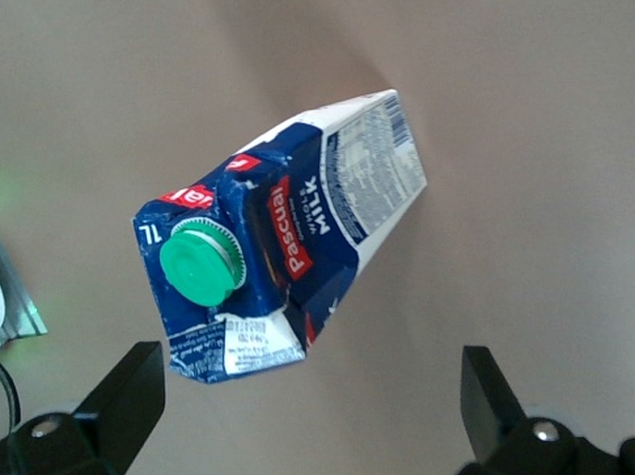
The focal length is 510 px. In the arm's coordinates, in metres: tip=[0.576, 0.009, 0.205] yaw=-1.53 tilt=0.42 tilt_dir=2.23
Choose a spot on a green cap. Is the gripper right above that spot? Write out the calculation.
Green cap: pixel (200, 257)
Going straight down, the gripper lands at: (434, 162)
Gap right in the picture ≈ -0.050 m
Gap up in the picture ≈ 0.021 m (measured in the arm's xy plane; from this camera angle, the point appears below the landing spot)
Picture right, in the arm's axes = (cos(yaw), sin(yaw)) = (cos(-1.53), sin(-1.53)) = (0.041, -0.999)
Picture up, in the arm's axes = (-sin(yaw), cos(yaw)) = (0.999, 0.041)
Move = gap right * picture right + gap up * picture up = -0.050 * (0.041, -0.999) + 0.021 * (0.999, 0.041) = (0.019, 0.051) m
Target = tip + move = (0.576, 0.009) + (0.019, 0.051) = (0.595, 0.060) m
Distance to move = sqrt(0.019^2 + 0.051^2) = 0.054 m
Lined up (within 0.02 m)? 0.054 >= 0.02, so no
